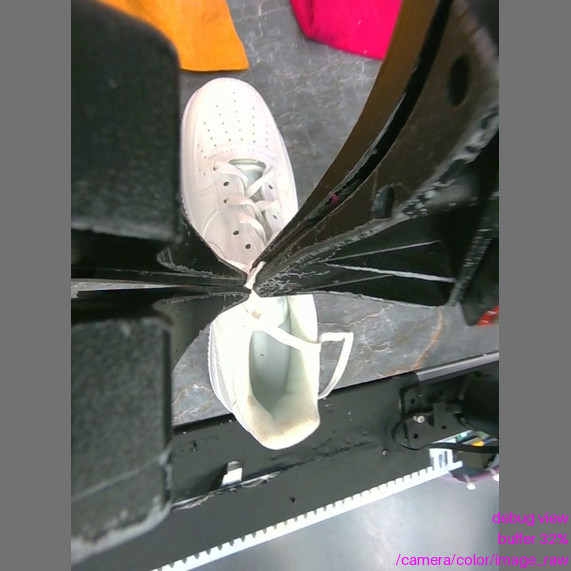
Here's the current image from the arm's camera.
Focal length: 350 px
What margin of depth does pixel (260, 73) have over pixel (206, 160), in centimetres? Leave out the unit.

7.3

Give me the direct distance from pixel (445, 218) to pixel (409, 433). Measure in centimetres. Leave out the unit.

34.1

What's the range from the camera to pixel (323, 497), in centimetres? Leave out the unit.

35.8

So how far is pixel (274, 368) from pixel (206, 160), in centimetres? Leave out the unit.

17.4

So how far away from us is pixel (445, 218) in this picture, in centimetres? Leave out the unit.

10.5

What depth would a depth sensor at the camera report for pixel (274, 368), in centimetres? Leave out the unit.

29.7

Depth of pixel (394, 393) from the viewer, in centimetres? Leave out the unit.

38.4

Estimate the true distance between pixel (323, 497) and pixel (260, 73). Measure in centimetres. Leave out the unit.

42.4

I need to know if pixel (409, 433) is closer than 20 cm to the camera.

No.

